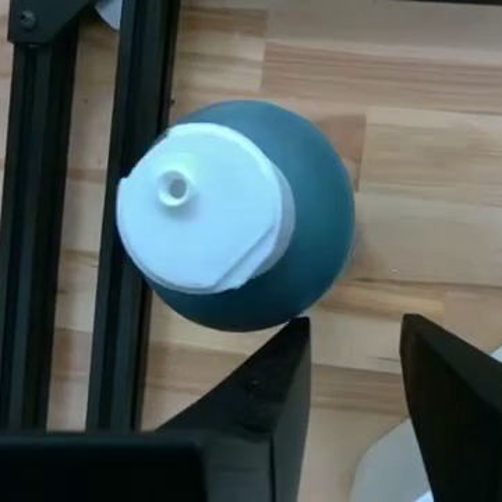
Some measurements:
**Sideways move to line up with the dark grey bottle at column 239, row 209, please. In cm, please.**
left 2.1 cm

